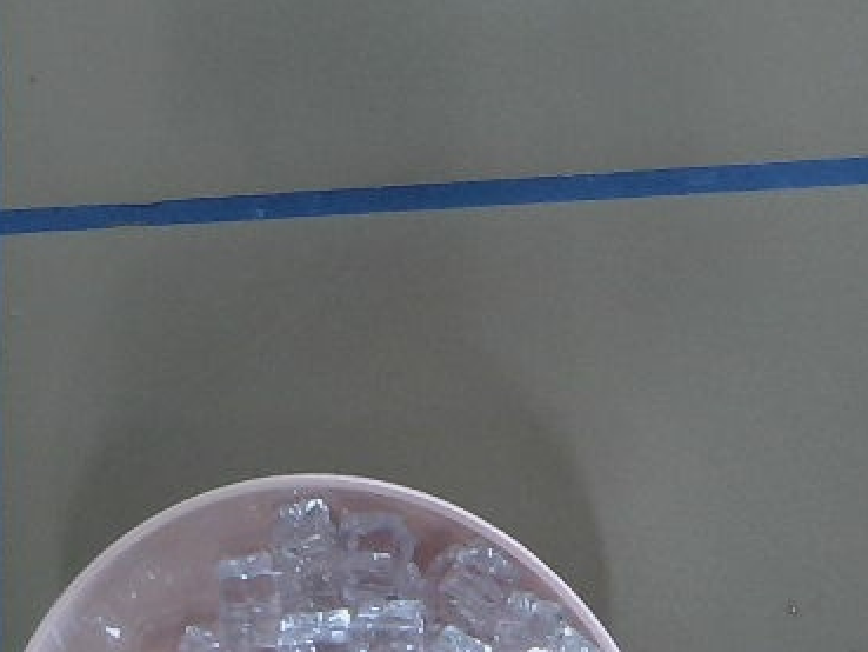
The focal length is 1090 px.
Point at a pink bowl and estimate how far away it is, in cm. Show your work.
Location: (125, 582)
Opposite edges: (48, 611), (591, 611)
Size in the image = 591 - 48 = 543 px
Actual size ≈ 16.0 cm
Depth = focal length × actual size / size in the image = 1090 × 16.0 / 543 = 32.1 cm
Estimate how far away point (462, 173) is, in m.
0.42
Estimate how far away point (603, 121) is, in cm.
41.6
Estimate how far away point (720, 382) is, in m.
0.40
